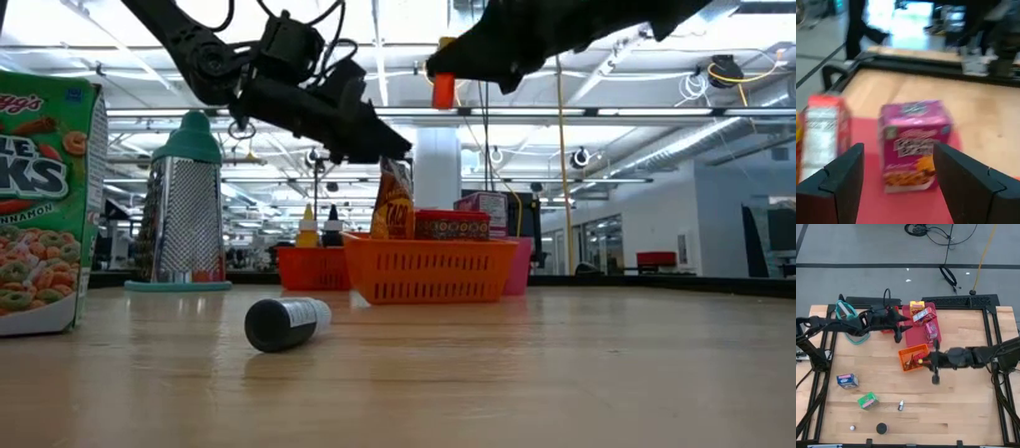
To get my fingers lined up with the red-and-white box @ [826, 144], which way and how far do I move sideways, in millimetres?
67 left
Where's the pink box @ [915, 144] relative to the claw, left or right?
right
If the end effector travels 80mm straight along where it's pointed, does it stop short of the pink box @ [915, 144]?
Yes.
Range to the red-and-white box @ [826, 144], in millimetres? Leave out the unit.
215
